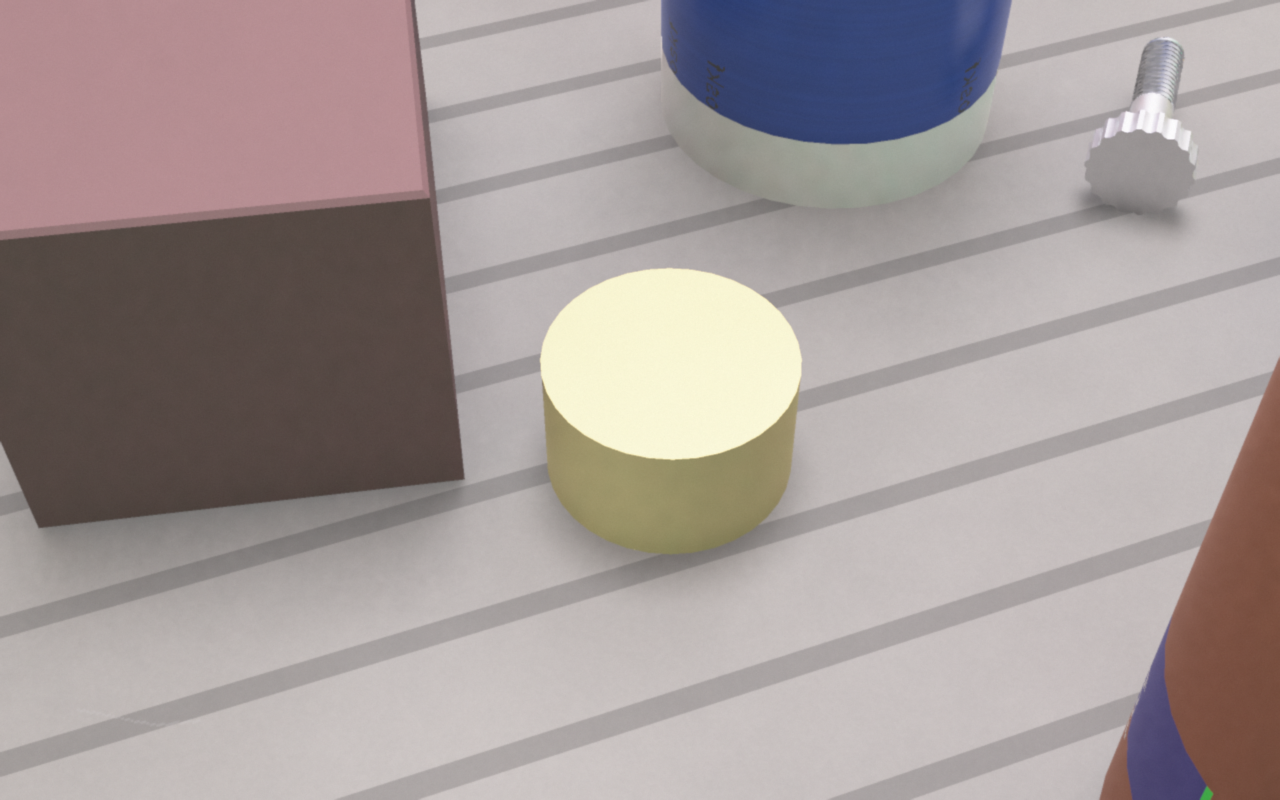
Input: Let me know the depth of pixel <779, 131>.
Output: about 29.4 centimetres
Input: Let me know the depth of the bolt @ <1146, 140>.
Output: about 29.1 centimetres
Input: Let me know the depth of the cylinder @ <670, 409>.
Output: about 24.2 centimetres
